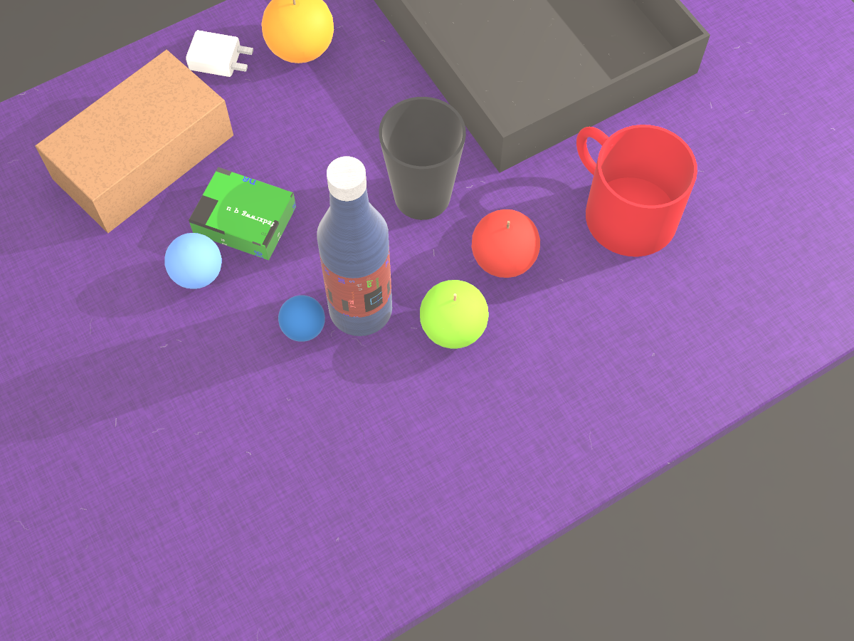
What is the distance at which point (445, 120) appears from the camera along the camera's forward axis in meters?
1.085

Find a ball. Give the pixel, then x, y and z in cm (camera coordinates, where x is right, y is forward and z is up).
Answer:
(193, 261), at (-21.4, 106.5, 5.4)

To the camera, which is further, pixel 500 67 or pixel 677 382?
pixel 500 67

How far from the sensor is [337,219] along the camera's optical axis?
36.63 inches

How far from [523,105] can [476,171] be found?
9.3 cm

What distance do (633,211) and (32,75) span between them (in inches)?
60.91

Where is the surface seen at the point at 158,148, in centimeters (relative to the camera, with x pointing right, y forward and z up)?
(-25.5, 110.6, 16.3)

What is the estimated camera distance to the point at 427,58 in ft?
3.926

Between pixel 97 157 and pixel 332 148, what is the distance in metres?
0.230

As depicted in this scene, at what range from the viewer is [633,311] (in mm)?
1099

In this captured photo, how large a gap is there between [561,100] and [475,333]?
30.1cm

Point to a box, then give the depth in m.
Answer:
(243, 213), 1.112 m

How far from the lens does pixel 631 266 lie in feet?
3.675

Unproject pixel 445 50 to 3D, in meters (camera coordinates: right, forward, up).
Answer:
(0.020, 1.229, 0.285)

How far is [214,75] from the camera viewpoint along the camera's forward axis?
121.7 centimetres

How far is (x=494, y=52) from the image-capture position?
1228 mm

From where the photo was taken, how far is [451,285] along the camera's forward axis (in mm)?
1048

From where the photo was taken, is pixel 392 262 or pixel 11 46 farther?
pixel 11 46

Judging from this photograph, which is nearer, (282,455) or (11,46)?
(282,455)
